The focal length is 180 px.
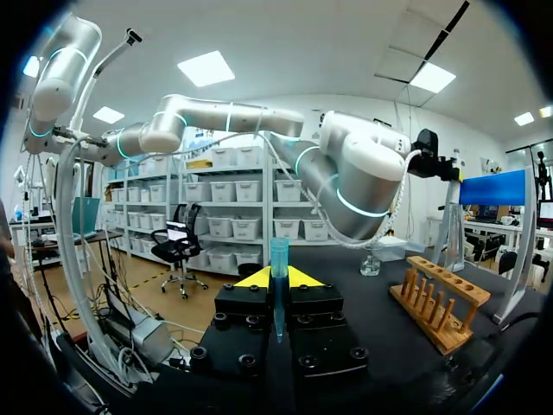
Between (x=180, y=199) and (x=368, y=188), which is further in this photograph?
(x=180, y=199)

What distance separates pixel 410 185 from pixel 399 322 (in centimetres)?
269.2

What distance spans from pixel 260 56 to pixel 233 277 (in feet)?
8.971

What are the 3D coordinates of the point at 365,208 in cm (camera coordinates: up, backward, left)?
(-1.1, -26.2, -13.2)

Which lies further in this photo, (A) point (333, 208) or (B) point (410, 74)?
(B) point (410, 74)

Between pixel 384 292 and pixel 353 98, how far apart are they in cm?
288.0

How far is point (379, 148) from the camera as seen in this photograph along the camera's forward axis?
239 millimetres

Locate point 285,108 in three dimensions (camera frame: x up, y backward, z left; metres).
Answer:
(1.404, -2.497, -0.082)

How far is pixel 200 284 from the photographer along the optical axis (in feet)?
5.998

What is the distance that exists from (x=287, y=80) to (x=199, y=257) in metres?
2.646

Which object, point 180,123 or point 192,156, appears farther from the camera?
point 192,156

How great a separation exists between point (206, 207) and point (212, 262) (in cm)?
80.1

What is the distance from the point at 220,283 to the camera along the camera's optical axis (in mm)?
1924

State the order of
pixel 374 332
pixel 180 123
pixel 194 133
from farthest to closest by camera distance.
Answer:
pixel 194 133 > pixel 180 123 > pixel 374 332

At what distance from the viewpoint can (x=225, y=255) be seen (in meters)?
2.014

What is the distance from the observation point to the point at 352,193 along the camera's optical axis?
0.264m

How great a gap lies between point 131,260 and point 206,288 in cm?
169.8

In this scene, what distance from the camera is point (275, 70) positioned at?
1.916 meters

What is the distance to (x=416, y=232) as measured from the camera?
7.228 ft

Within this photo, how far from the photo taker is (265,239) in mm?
1997

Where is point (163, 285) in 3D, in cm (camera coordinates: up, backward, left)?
(-91.2, -153.5, 126.5)

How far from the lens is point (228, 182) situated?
6.735 ft

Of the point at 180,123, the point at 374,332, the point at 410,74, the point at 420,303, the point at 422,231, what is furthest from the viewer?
the point at 422,231
